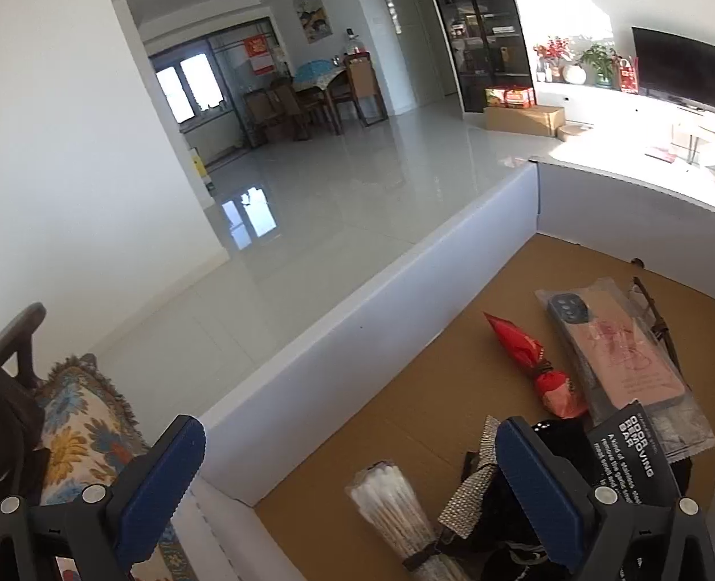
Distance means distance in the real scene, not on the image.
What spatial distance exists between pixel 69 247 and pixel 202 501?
5.453 ft

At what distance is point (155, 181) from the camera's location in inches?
55.33

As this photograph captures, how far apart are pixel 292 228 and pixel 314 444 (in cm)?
197.4

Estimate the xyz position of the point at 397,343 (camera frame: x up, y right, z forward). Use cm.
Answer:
(-4.2, 3.2, 27.3)

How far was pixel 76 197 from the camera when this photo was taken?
1.167m

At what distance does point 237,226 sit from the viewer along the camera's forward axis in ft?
7.976

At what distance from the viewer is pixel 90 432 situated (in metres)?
0.403

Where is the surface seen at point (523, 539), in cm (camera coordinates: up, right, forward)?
(-10.0, 7.0, 10.5)

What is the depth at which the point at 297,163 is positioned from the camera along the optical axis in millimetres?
3400

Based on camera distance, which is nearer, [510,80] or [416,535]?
[416,535]

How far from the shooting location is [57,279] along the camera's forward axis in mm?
1211

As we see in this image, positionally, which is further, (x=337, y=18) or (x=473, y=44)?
(x=337, y=18)

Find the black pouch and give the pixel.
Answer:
(503, 557)

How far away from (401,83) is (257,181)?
7.410 feet

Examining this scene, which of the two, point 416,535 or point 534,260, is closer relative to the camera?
point 416,535

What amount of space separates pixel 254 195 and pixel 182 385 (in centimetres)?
207.5

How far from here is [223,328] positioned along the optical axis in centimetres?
148.7

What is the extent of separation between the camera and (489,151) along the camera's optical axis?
7.572 feet
